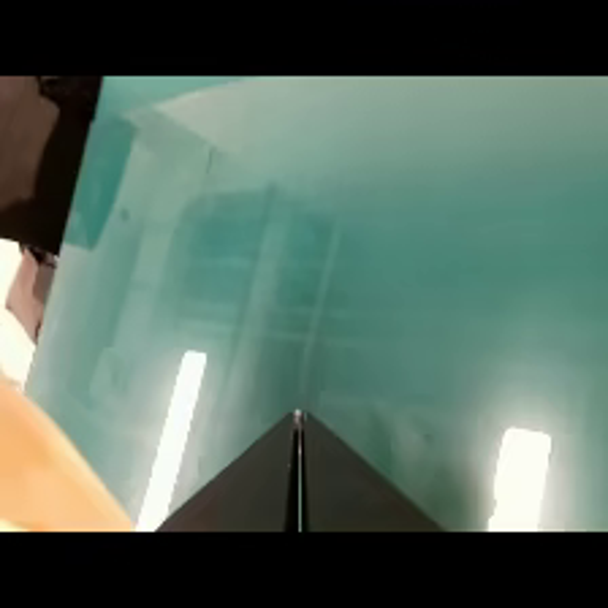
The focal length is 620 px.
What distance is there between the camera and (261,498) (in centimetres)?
11.5

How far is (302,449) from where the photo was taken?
14.5 centimetres

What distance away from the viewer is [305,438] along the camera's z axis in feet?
0.482

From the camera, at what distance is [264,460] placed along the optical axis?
0.133m
